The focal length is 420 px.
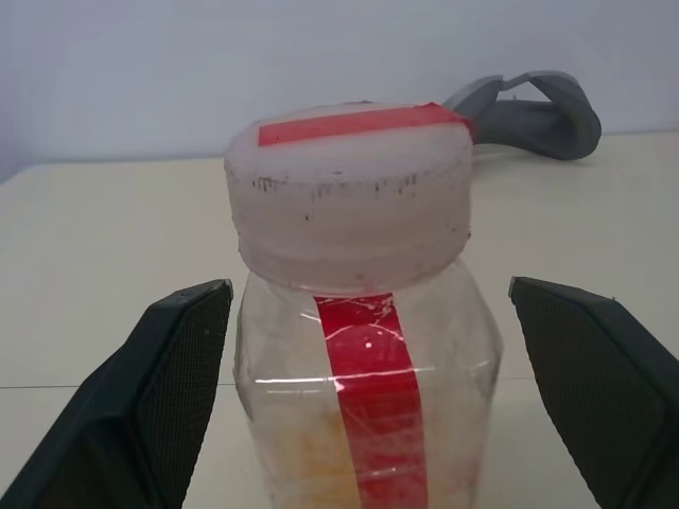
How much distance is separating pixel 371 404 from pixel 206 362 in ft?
0.110

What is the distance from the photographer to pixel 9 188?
1.604ft

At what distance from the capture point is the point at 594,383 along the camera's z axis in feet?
0.229

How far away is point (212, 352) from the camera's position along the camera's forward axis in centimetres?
8.5

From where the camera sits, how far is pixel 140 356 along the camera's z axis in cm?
6.3

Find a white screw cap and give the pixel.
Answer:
[350, 192]

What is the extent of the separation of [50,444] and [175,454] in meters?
0.018

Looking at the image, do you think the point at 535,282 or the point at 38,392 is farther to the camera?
the point at 38,392

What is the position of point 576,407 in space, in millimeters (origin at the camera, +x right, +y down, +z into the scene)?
(44, 28, 75)

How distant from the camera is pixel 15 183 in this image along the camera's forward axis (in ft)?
1.629

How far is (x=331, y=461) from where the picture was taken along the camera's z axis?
89 millimetres

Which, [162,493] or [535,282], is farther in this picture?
[535,282]

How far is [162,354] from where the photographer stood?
0.064m

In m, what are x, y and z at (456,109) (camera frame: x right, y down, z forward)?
(0.118, -0.146, 0.411)

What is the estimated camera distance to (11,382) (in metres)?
0.238

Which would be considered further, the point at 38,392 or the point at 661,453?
the point at 38,392

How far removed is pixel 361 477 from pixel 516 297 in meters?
0.055
